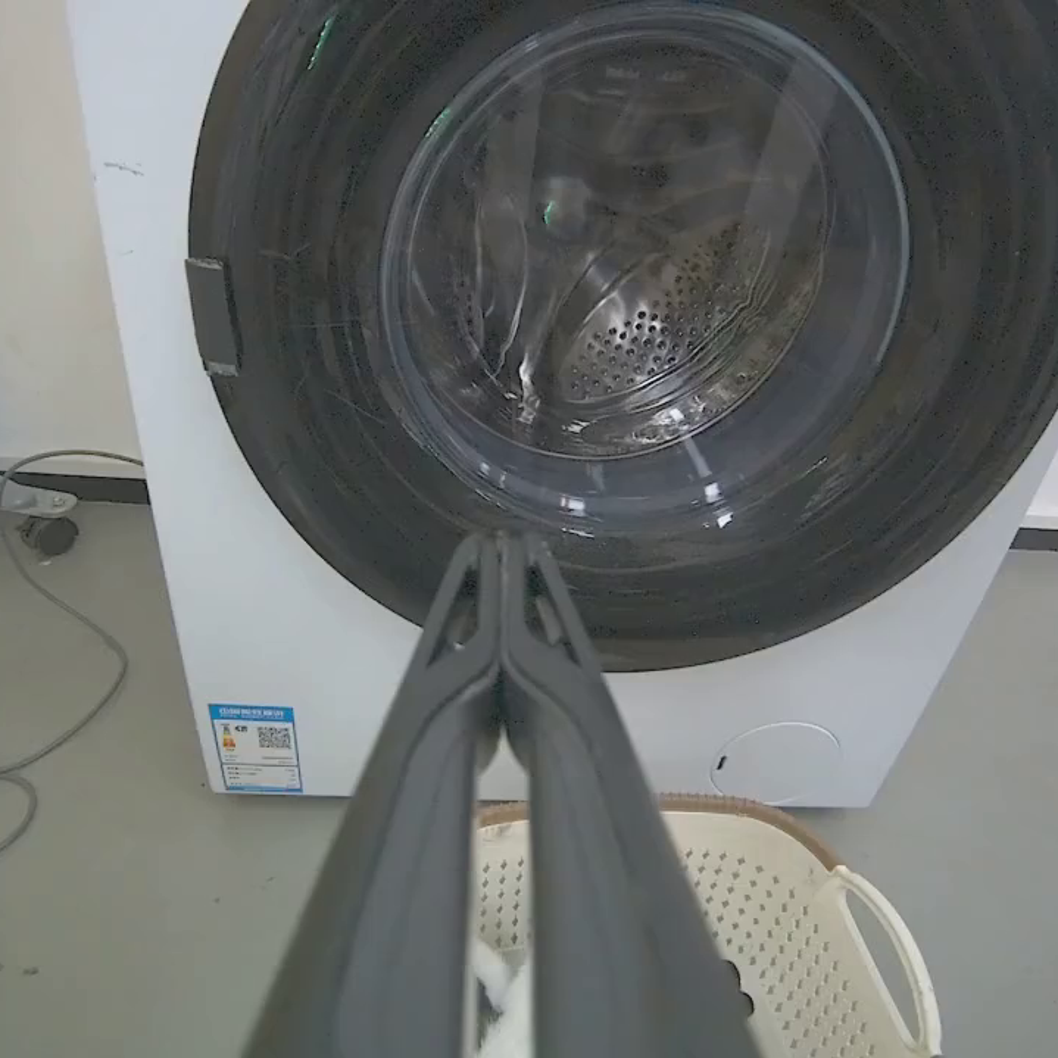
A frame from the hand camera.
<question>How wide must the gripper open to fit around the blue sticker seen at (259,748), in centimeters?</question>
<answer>6.9</answer>
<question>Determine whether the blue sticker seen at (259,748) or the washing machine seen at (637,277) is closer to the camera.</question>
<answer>washing machine</answer>
